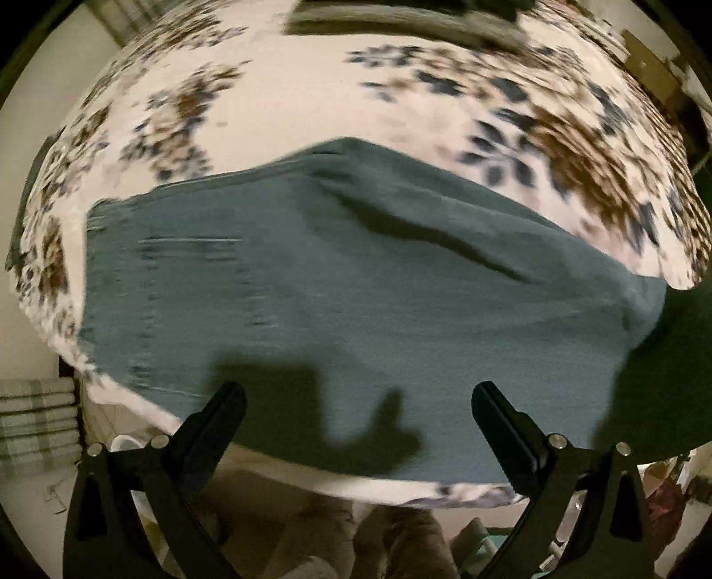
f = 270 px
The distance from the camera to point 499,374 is 17.0 cm.
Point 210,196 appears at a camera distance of 19.2 cm.
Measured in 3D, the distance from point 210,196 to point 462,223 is 20.0 cm.
